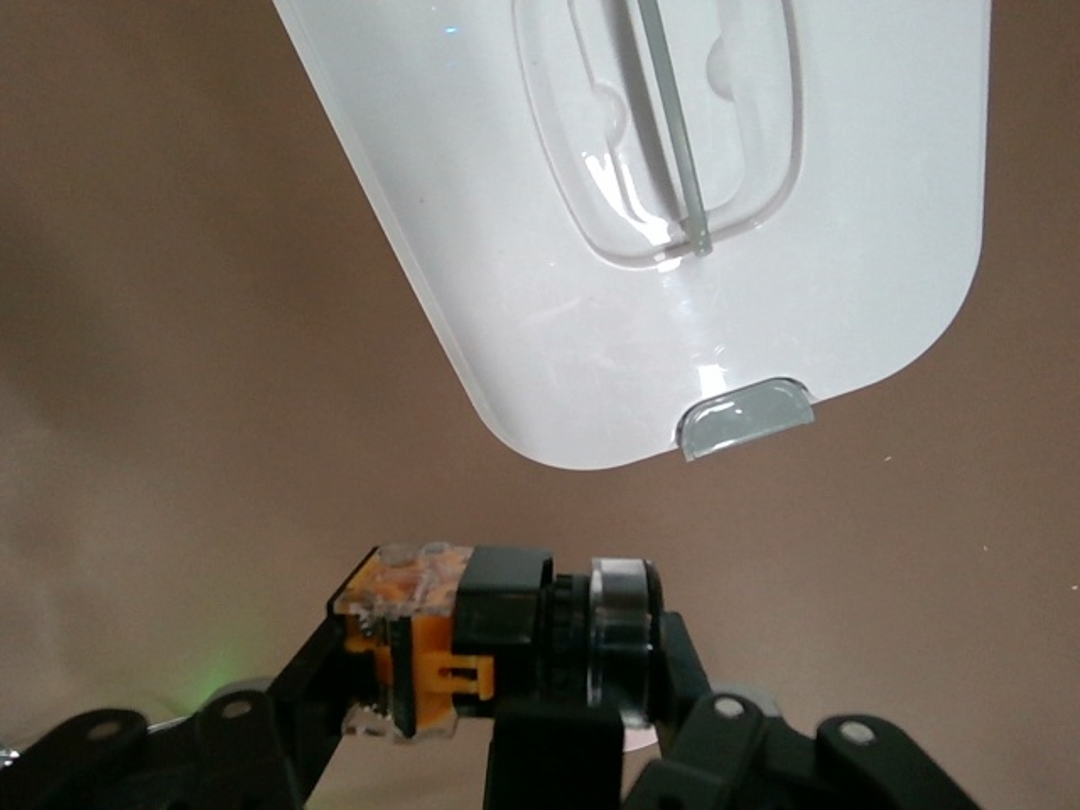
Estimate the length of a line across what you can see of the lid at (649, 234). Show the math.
Actual span ≈ 24.7 cm
Edge pixels: (387, 234), (979, 234)
Span in pixels = 979 − 387 = 592 px
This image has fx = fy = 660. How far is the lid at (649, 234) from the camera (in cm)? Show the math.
Distance from the camera = focal length × actual span ÷ span in pixels = 660 × 24.7 ÷ 592 = 27.5 cm
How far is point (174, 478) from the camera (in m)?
0.50
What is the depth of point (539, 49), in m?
0.23
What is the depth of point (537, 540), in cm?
55.5
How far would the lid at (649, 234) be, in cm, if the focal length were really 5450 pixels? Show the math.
Distance from the camera = focal length × actual span ÷ span in pixels = 5450 × 24.7 ÷ 592 = 227.4 cm
